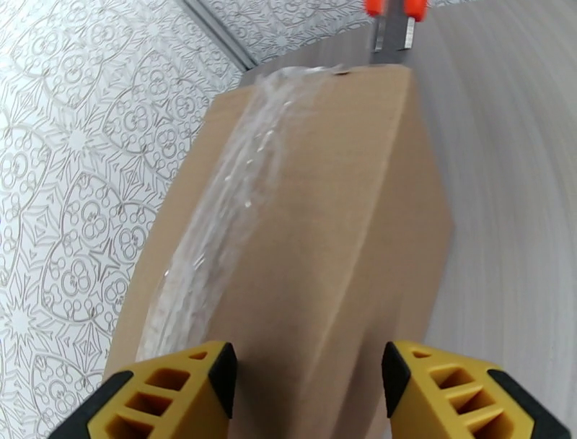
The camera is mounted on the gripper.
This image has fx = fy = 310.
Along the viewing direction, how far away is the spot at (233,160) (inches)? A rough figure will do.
around 5 inches

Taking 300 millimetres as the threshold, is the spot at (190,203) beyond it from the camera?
nope

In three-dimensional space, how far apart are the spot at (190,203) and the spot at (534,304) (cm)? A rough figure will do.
around 24 centimetres

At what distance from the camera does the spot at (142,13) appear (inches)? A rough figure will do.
around 15 inches

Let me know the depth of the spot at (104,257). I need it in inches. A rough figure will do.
around 13 inches

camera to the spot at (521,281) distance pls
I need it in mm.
around 185 millimetres

